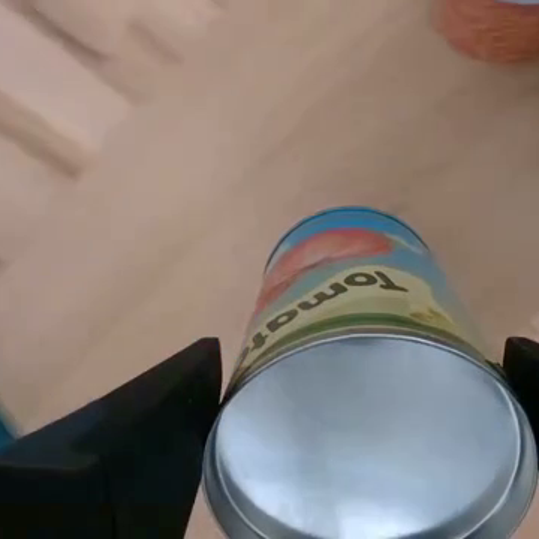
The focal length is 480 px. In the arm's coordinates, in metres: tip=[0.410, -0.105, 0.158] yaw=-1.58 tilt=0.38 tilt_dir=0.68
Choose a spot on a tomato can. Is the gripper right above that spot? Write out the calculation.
Tomato can: at (364, 391)
Spot straight below the gripper: (370, 353)
Offset right in the picture ≈ 0.002 m
Offset up in the picture ≈ -0.001 m
Picture right, in the arm's axes = (cos(yaw), sin(yaw)) = (cos(-1.58), sin(-1.58)) = (-0.009, -1.000)
Picture up, in the arm's axes = (-sin(yaw), cos(yaw)) = (1.000, -0.009)
Move = offset right × picture right + offset up × picture up = 0.002 × (-0.009, -1.000) + (-0.001) × (1.000, -0.009) = (-0.001, -0.002) m
Goal = tip + move = (0.410, -0.105) + (-0.001, -0.002) = (0.409, -0.107) m
Distance to move = √((-0.001)² + (-0.002)²) = 0.002 m
Lined up (within 0.02 m)? 0.002 < 0.02, so yes
